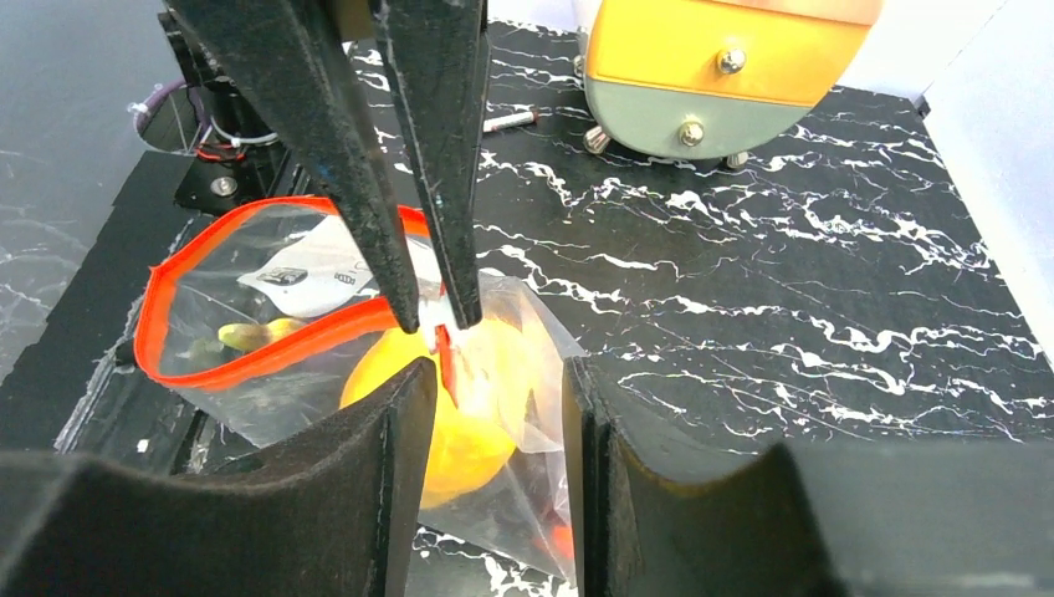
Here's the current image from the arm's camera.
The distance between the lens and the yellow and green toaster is 45.6 cm.
